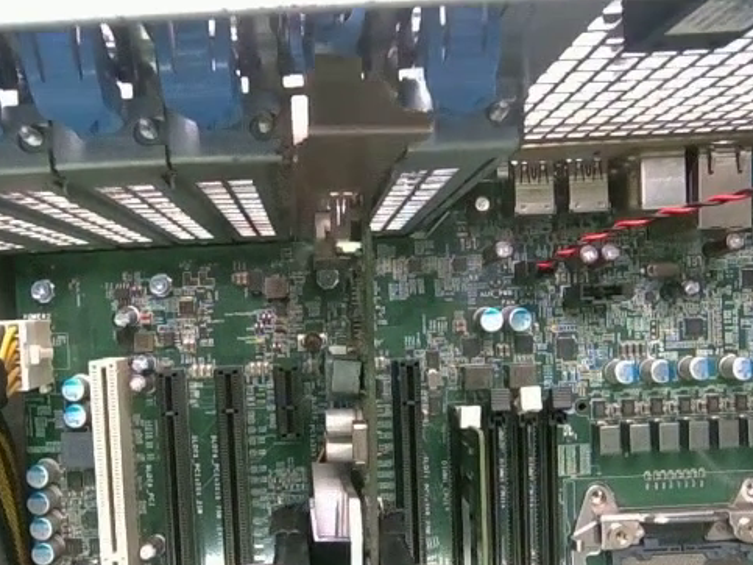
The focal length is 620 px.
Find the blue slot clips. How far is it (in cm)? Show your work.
Location: (192, 75)
Edges: (161, 80), (234, 69)
Size in the image = √((234 - 161)² + (80 - 69)²) = 74 px
Physical size ≈ 1.1 cm
Distance from the camera = focal length × physical size / size in the image = 620 × 1.1 / 74 = 9.2 cm
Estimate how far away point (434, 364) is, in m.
0.218
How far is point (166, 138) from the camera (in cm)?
10.7
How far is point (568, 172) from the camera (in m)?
0.201
